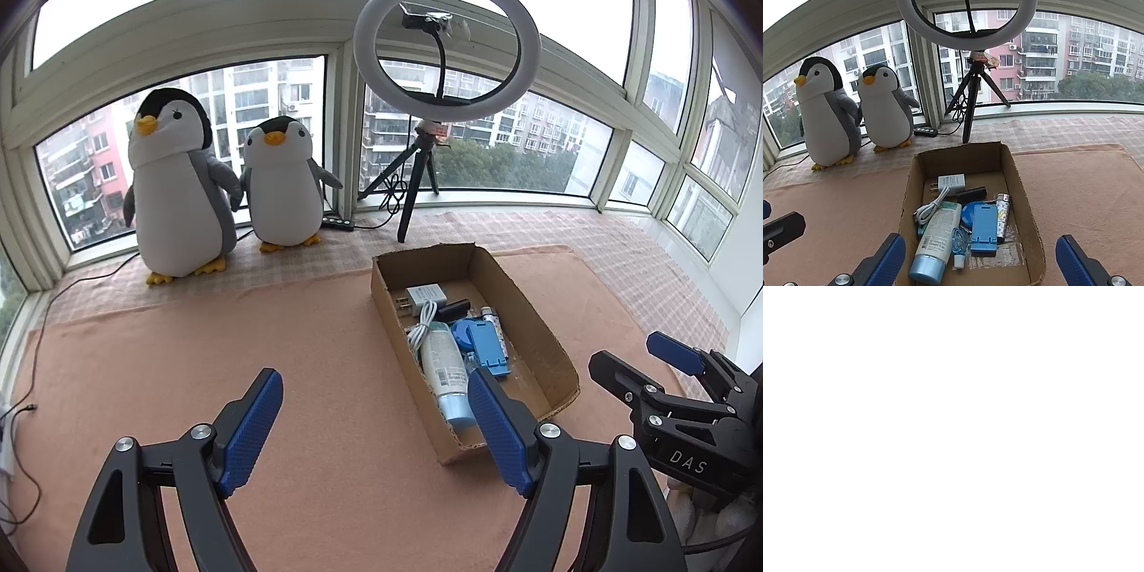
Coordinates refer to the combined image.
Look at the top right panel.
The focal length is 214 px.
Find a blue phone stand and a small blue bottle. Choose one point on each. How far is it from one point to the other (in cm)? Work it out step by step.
Blue phone stand: pixel (984, 229), depth ≈ 33.1 cm
Small blue bottle: pixel (960, 244), depth ≈ 30.2 cm
Gap in the image plane ≈ 4.0 cm
Depth gap = 33.1 - 30.2 = 2.9 cm
Straight-line distance = sqrt(gap in the image plane^2 + depth gap^2) = sqrt(4.0^2 + 2.9^2) = 4.9 cm
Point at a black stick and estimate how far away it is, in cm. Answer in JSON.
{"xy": [974, 194], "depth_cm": 38.5}
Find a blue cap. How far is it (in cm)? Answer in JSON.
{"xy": [927, 269], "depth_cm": 26.3}
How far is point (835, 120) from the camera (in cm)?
41.2
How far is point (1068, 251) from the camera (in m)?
0.095
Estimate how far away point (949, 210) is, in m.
0.353
